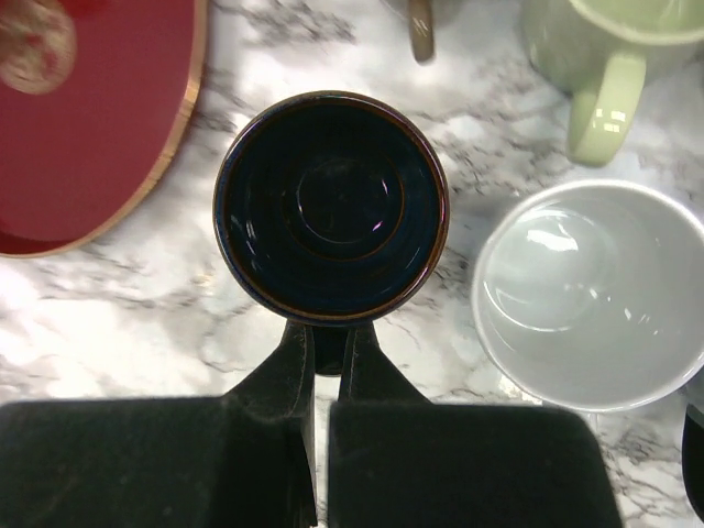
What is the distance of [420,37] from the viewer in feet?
0.571

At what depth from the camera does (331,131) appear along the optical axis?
0.123 meters

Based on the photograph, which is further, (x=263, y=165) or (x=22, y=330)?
(x=22, y=330)

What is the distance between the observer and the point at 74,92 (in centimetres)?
29.7

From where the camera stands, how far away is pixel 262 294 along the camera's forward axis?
0.116 metres

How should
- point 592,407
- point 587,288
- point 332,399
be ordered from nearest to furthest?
point 332,399, point 592,407, point 587,288

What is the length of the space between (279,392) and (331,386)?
0.41 inches

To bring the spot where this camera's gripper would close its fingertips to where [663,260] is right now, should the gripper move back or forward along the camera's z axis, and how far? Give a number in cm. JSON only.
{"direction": "forward", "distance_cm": 2.6}

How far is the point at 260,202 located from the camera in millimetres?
127

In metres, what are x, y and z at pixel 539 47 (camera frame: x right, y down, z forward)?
(0.089, -0.105, 0.206)

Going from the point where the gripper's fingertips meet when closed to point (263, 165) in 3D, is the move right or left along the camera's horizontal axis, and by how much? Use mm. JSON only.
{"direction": "left", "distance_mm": 20}

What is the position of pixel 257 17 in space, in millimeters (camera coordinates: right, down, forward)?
(-60, -155, 266)

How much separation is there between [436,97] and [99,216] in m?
0.241

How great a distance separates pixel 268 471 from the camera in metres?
0.051

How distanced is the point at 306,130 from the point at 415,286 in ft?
0.173

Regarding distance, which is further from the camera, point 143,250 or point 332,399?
point 143,250

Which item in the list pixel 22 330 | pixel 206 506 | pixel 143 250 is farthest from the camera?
pixel 22 330

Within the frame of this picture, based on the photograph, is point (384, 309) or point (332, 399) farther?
point (384, 309)

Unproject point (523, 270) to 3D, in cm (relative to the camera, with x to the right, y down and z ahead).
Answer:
(9.6, 0.2, 24.6)

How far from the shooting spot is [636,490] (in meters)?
0.245

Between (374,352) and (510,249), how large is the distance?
0.168 m

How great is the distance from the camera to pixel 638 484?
0.245 m

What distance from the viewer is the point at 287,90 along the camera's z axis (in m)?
0.266

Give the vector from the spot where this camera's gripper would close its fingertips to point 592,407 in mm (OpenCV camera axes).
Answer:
(95, 33, 12)

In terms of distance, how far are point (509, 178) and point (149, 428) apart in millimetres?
242

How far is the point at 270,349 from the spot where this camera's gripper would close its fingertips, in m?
0.154

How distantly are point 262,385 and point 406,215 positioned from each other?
0.230ft
